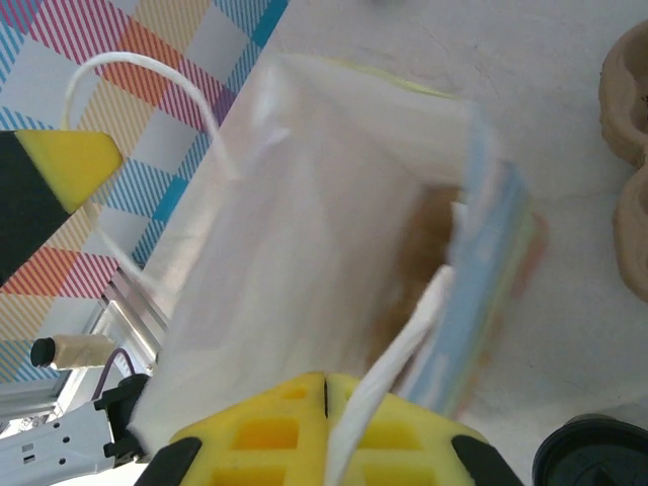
- How far is the point at (x=58, y=458) from where the picture was taken? Use cm. Round it.
- 36 cm.
- I'd like the distance from the camera to the point at (x=573, y=385). Use cm. Round it.
- 34 cm.
- In terms of depth, which comes first from the camera: the point at (x=431, y=31) or the point at (x=389, y=425)?
- The point at (x=389, y=425).
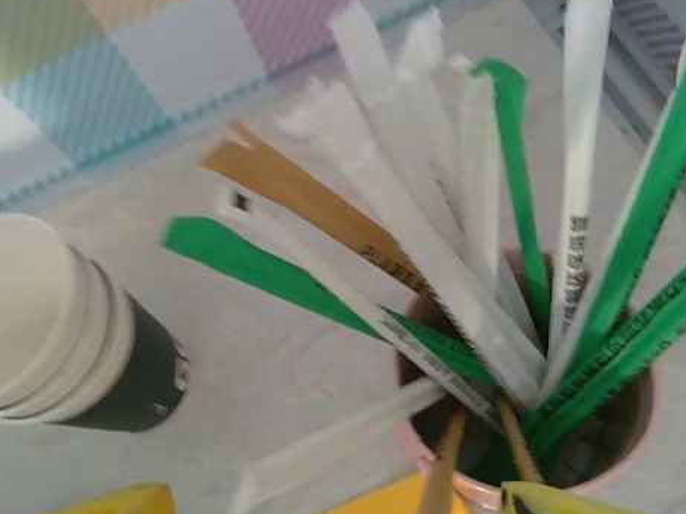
- How far is the point at (x=105, y=462) from where the picture was taken? Use cm. Round it.
- 35 cm.
- I'd like the distance from the camera to the point at (x=301, y=281). Use cm. Round it.
- 19 cm.
- In terms of depth, which comes first from the camera: the point at (x=195, y=132) or the point at (x=2, y=320)?
- The point at (x=2, y=320).
